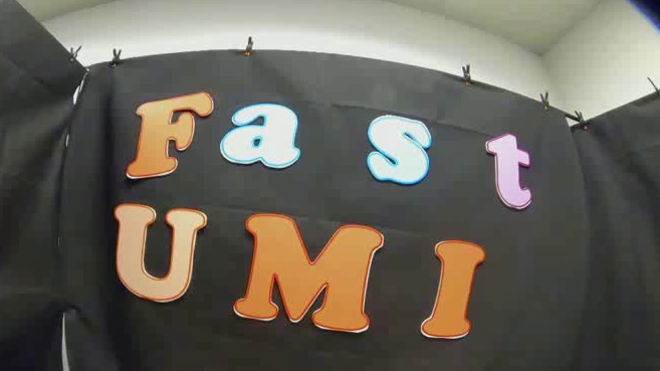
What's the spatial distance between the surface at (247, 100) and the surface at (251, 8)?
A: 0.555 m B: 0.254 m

A: 0.555 m

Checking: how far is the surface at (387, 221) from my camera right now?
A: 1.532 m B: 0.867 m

B: 0.867 m

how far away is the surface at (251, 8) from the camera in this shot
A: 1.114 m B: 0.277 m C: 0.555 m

A: 1.114 m

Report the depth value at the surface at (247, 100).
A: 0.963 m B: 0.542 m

A: 0.963 m

